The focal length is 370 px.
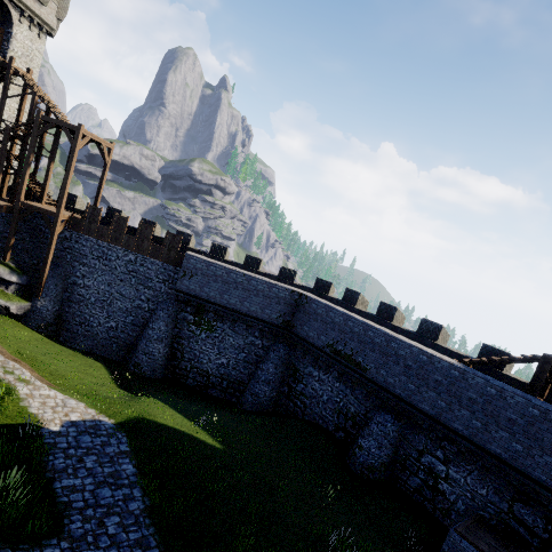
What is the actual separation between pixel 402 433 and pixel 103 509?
44.1ft

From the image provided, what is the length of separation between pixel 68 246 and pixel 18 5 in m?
18.6

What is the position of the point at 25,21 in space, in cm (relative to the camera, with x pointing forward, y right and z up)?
(2857, -1954, 1976)

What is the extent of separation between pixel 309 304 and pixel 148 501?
14332 millimetres

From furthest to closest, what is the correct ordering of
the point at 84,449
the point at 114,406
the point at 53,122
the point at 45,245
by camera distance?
the point at 45,245 → the point at 53,122 → the point at 114,406 → the point at 84,449

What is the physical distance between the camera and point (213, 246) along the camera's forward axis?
28.5 m

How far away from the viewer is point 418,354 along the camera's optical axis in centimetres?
1743

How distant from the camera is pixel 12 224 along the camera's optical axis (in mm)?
24376

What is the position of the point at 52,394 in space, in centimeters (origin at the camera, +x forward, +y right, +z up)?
(1508, -960, -512)

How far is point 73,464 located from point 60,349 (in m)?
13.6

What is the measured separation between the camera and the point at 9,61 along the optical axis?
25788 millimetres

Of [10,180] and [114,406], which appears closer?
[114,406]

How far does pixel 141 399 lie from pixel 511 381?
60.7ft

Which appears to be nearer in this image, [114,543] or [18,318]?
[114,543]

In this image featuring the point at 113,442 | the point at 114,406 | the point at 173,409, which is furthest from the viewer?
the point at 173,409

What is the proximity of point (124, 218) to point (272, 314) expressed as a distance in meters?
12.1

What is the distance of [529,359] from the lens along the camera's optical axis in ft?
49.8

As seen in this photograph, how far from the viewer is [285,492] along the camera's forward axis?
46.6ft

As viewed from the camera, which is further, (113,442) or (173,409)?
(173,409)

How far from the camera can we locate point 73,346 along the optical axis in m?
25.9

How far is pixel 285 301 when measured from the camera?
78.4ft

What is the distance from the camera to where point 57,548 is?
866 centimetres

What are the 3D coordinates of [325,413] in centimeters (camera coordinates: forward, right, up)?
(2117, 284, -807)
